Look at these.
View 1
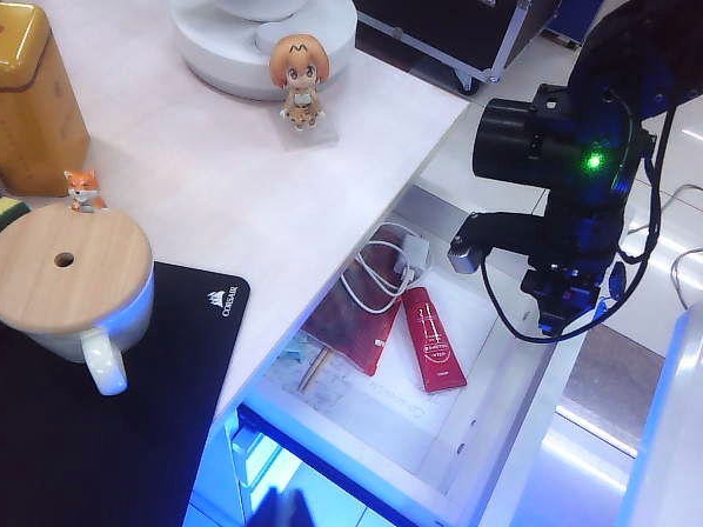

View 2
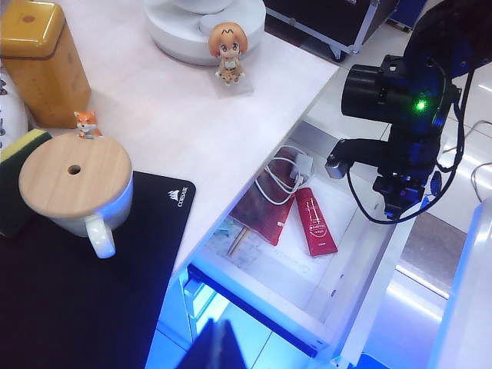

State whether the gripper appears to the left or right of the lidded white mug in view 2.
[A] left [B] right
B
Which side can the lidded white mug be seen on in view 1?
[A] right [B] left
B
